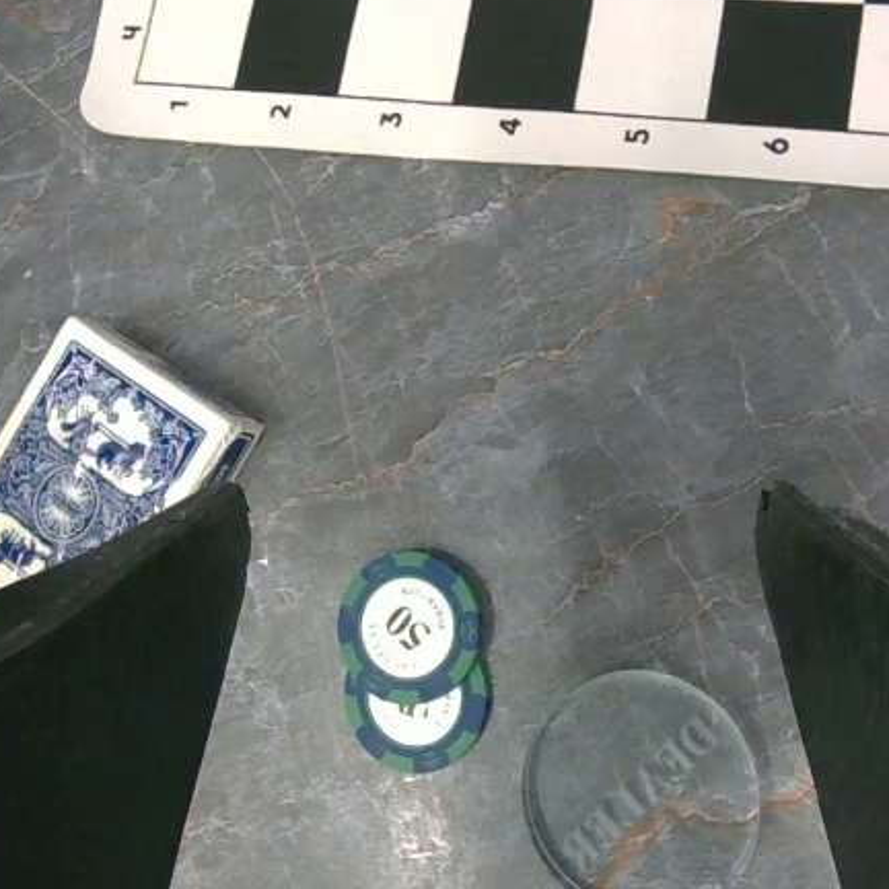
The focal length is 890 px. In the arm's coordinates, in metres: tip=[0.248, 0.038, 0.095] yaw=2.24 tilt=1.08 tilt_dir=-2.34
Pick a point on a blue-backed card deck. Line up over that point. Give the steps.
Blue-backed card deck: at (112, 445)
Going straight down, the gripper lands at: (585, 519)
Error right in the picture: about -0.131 m
Error up in the picture: about 0.022 m
Picture right, in the arm's axes = (cos(yaw), sin(yaw)) = (cos(2.24), sin(2.24)) = (-0.620, 0.784)
Picture up, in the arm's axes = (-sin(yaw), cos(yaw)) = (-0.784, -0.620)
Move = error right * picture right + error up * picture up = -0.131 * (-0.620, 0.784) + 0.022 * (-0.784, -0.620) = (0.064, -0.116) m
Goal = tip + move = (0.248, 0.038) + (0.064, -0.116) = (0.312, -0.078) m
Length of the move = sqrt(0.064^2 + (-0.116)^2) = 0.132 m
Lined up already (within 0.02 m)? 0.132 >= 0.02, so no
